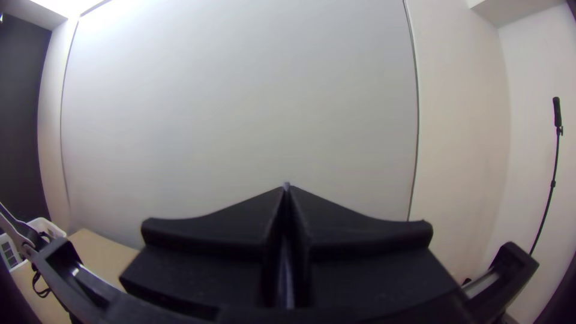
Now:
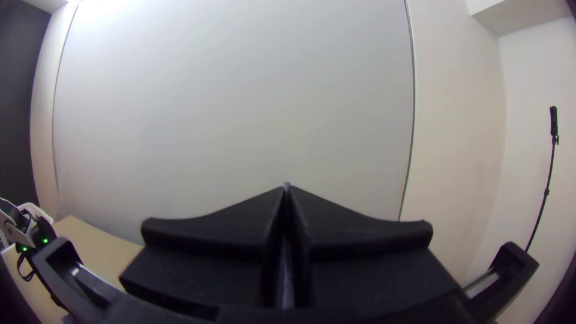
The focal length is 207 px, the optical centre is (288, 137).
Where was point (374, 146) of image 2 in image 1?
[379, 146]
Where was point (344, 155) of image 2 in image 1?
[350, 156]
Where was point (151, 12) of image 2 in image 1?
[152, 25]
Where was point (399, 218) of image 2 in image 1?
[408, 216]
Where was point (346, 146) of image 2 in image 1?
[352, 148]
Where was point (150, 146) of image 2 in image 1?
[159, 157]
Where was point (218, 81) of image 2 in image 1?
[223, 90]
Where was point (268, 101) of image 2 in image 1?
[273, 108]
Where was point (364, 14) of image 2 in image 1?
[364, 15]
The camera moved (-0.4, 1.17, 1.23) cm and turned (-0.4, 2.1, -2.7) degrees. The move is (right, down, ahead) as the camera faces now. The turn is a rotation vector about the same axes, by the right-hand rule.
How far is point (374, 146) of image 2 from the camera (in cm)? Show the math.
In image 1: (379, 146)
Lens distortion: too large to triangulate
Depth ≈ 71.4 cm
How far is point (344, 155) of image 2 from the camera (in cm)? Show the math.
In image 1: (350, 156)
Lens distortion: small
Without the rotation = (350, 156) rotated by (0.4, -2.1, 2.7) degrees = (341, 157)
Parallax in x = 341 - 344 = -3 px, too small to triangulate
Depth ≈ 70.6 cm
